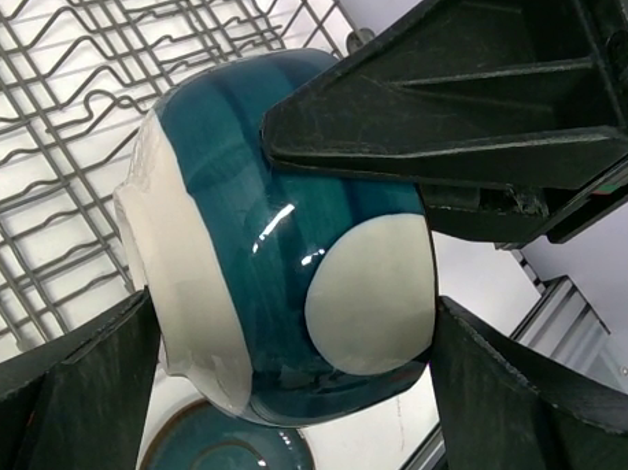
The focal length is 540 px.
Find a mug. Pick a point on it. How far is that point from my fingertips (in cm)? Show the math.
Where the fingertips would meet: at (296, 304), depth: about 14.9 cm
Mug: at (290, 281), depth: about 11.7 cm
Ahead = object depth - fingertip depth = 11.7 - 14.9 = -3.2 cm
Right of the fingertips: about 0.0 cm
Down from the fingertips: about -0.9 cm
Distance = sqrt(ahead^2 + right^2 + down^2) = sqrt((-3.2)^2 + 0.0^2 + (-0.9)^2) = 3.3 cm
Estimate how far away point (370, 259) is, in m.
0.122
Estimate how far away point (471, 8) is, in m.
0.144
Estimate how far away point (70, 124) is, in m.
0.438
